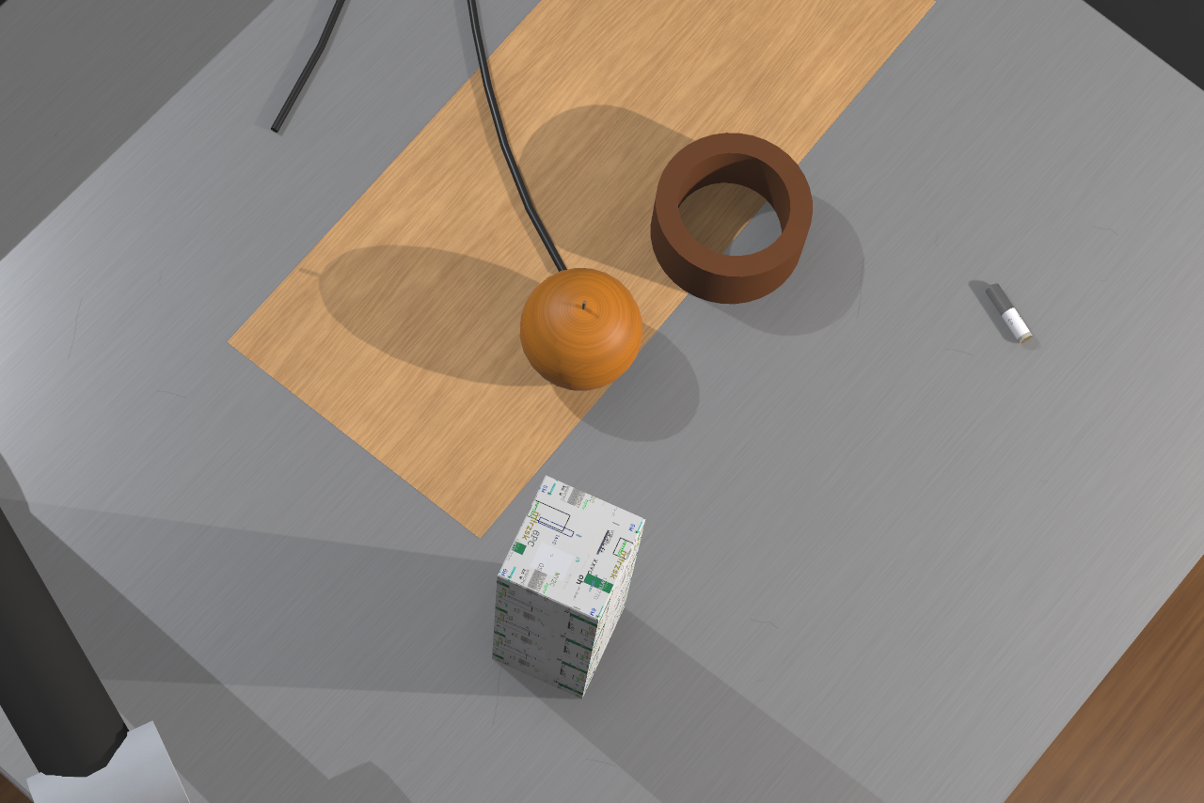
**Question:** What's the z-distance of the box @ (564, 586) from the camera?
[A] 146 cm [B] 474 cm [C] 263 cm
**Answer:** [A]

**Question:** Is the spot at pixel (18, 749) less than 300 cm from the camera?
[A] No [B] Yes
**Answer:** [B]

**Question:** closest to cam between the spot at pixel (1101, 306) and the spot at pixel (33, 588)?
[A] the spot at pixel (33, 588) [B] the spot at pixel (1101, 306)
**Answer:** [A]

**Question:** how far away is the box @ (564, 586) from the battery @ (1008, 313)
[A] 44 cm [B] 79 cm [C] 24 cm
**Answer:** [A]

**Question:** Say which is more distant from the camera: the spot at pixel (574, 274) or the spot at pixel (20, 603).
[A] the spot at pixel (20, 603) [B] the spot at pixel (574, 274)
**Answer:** [B]

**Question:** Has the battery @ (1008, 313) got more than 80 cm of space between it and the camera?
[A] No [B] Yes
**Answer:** [B]

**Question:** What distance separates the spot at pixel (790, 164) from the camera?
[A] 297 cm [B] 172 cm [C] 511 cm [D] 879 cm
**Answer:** [B]

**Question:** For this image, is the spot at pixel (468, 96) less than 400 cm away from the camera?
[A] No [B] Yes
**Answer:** [B]

